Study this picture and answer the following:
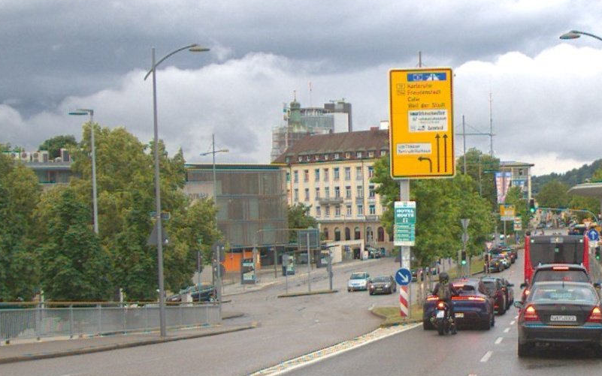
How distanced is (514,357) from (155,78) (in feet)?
64.8

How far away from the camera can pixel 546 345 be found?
73.5 feet

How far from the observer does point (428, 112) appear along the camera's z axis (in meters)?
43.1

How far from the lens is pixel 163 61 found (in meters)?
38.8

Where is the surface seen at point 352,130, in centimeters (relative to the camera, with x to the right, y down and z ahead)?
(186, -192, 4314)

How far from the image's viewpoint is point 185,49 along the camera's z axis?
126 feet

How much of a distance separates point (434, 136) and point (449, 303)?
12.3 metres

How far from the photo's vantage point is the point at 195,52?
125 feet

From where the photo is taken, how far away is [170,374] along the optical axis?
19255mm

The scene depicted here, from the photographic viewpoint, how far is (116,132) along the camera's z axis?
246ft

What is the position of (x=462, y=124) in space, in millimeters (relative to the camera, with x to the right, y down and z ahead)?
(5705, -2158, 42911)

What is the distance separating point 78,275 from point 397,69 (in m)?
13.2

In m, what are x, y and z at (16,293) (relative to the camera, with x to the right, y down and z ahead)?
(-7.59, 2.74, 33.57)

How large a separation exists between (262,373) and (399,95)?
25.5 metres

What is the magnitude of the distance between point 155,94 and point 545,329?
19.7m

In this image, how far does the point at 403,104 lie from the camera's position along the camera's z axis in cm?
4330

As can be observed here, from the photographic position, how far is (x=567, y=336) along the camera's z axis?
21.7 metres
